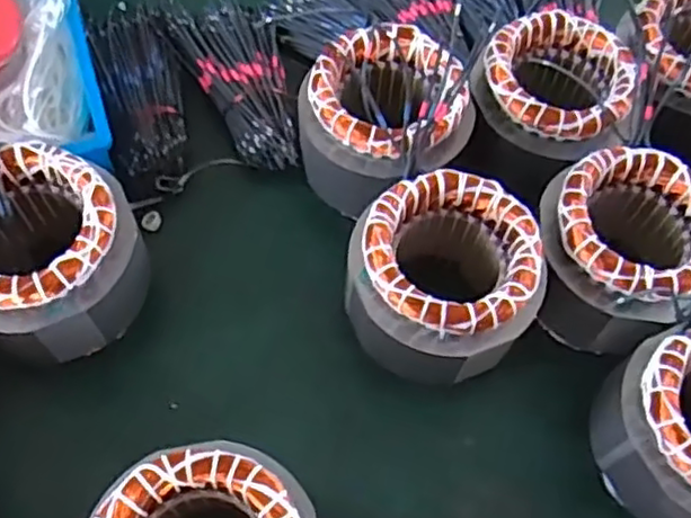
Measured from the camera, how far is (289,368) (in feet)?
2.029

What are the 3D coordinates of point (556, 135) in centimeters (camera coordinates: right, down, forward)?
(17.7, -10.3, 61.0)

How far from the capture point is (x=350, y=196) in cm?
68.6

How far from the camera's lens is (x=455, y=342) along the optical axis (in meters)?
0.549

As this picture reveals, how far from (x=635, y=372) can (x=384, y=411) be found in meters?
0.197

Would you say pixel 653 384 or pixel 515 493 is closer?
pixel 653 384

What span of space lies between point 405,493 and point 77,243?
0.315 metres

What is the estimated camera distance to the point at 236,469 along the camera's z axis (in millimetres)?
457

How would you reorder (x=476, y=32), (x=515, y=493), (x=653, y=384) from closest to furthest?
(x=653, y=384)
(x=515, y=493)
(x=476, y=32)

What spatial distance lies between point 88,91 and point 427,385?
40.0 centimetres

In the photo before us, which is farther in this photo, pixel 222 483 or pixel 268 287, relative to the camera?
pixel 268 287

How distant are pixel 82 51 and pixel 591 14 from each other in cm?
54.0

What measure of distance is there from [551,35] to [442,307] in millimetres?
308

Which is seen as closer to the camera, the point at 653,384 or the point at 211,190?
the point at 653,384

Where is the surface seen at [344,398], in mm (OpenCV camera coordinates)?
(-1, 115, 607)

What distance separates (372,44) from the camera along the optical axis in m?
0.649

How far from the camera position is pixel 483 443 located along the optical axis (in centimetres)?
60.2

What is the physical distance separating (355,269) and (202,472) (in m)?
0.191

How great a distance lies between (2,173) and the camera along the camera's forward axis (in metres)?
0.553

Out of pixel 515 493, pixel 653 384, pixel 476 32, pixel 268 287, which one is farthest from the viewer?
pixel 476 32

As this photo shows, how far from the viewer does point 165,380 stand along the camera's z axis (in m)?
0.624

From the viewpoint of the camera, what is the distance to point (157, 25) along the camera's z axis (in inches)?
29.34

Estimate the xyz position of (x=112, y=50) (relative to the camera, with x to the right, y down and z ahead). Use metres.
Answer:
(-0.236, -0.211, 0.731)
